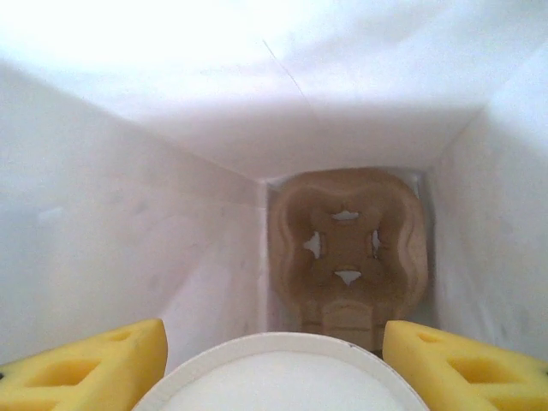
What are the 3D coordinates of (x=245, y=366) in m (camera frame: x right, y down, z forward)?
(-0.007, 0.036, 0.076)

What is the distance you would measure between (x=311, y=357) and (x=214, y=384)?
2.2 cm

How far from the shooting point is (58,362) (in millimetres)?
69

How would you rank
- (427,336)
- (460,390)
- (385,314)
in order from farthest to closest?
(385,314) → (427,336) → (460,390)

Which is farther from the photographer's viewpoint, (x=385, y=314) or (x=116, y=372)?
(x=385, y=314)

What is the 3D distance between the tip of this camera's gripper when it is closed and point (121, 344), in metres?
0.040

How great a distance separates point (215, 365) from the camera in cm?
7.7

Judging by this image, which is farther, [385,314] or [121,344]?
[385,314]

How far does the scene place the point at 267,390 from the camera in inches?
2.76

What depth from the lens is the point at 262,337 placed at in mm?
80

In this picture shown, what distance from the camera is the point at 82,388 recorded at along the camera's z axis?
0.059 metres

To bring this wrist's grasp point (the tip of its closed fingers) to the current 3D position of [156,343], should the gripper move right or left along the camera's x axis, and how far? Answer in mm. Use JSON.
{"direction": "left", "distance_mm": 30}

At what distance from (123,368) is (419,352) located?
62 millimetres

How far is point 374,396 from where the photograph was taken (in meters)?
0.067

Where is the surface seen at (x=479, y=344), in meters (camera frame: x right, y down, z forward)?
(0.046, 0.030, 0.074)

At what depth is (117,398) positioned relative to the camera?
0.064 m

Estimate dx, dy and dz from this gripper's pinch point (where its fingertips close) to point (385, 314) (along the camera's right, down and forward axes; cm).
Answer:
(7.2, 3.4, 12.6)

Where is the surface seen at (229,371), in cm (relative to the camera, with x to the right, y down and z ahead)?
(-1.0, 3.6, 7.5)

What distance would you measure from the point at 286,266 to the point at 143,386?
16.1cm

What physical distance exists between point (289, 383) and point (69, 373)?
47 mm

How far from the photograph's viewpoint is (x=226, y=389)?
71 mm

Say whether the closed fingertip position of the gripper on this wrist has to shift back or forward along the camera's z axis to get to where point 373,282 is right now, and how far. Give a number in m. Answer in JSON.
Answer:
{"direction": "forward", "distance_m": 0.160}

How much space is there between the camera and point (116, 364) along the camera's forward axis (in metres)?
0.067

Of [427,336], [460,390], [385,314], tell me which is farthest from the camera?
[385,314]

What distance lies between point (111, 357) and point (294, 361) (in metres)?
0.039
